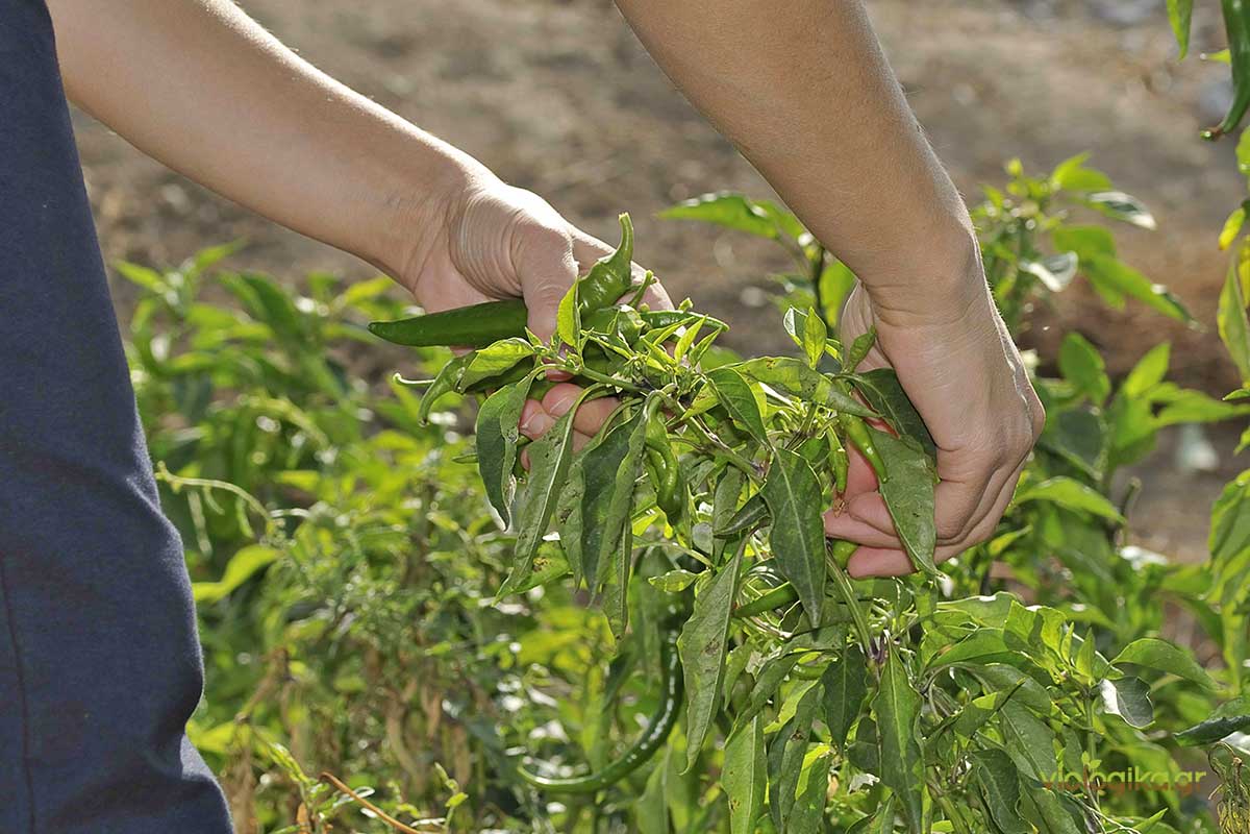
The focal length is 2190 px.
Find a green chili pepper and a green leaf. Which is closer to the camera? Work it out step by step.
Green chili pepper: pixel (511, 309), depth ≈ 109.1 cm
Green leaf: pixel (707, 653), depth ≈ 96.1 cm
Depths: 96.1 < 109.1
Answer: green leaf
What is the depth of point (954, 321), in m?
0.962
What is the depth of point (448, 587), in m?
1.390
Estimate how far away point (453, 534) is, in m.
1.394
